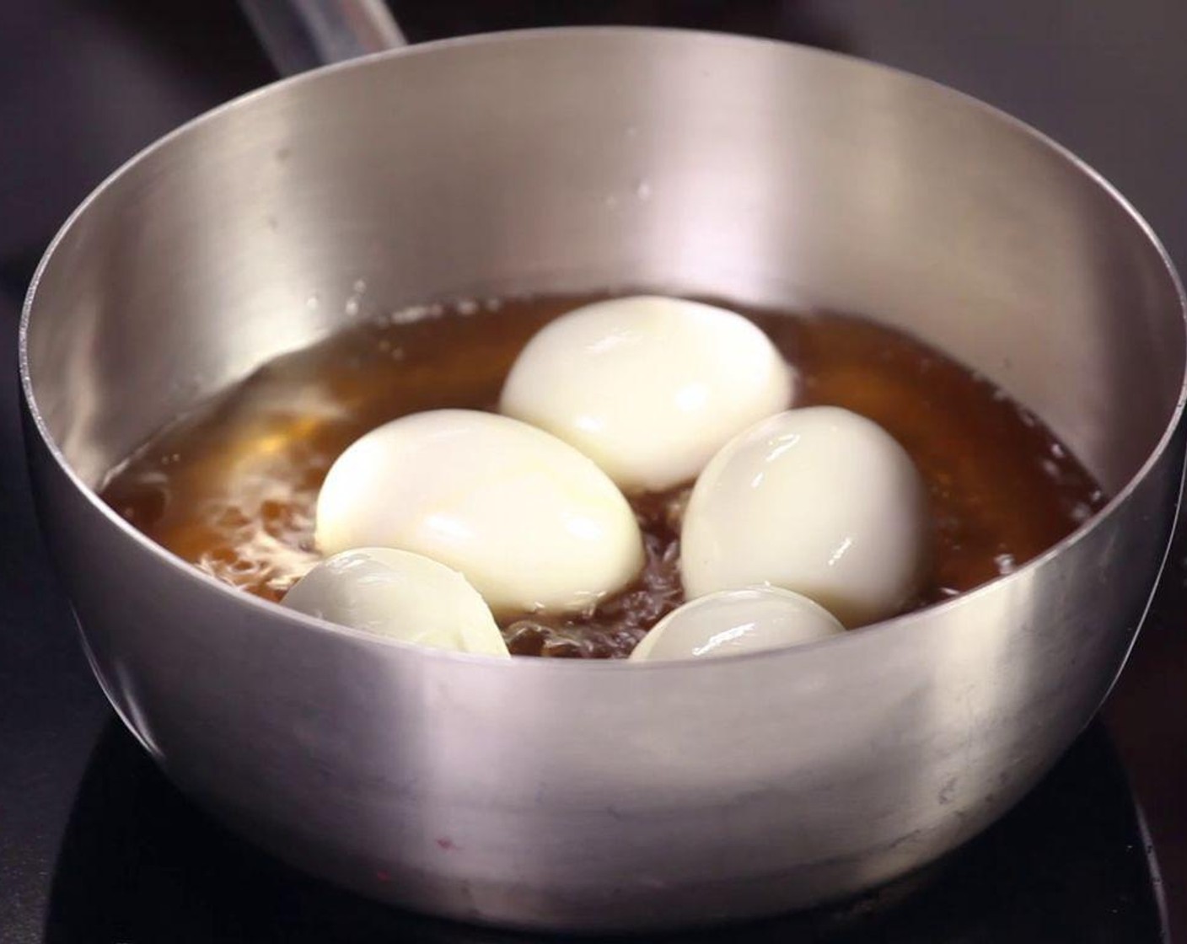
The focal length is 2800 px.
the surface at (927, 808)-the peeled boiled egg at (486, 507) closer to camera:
The surface at (927, 808)
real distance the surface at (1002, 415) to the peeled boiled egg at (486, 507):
0.11m
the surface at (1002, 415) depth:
0.52m
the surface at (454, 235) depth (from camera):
0.55m
